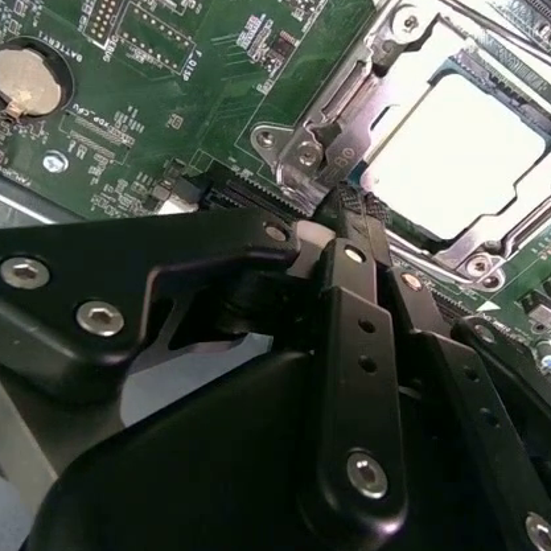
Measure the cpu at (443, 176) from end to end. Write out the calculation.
Actual span ≈ 4.3 cm
Edge pixels: (408, 220), (503, 104)
Span in pixels = √((503 - 408)² + (220 - 104)²) = 150 px
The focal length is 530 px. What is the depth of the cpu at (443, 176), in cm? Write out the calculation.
Distance from the camera = focal length · actual span / span in pixels = 530 · 4.3 / 150 = 15.2 cm
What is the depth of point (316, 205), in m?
0.168
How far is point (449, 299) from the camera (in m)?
0.193
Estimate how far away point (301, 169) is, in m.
0.159
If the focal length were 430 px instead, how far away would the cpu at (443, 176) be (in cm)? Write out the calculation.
Distance from the camera = focal length · actual span / span in pixels = 430 · 4.3 / 150 = 12.3 cm
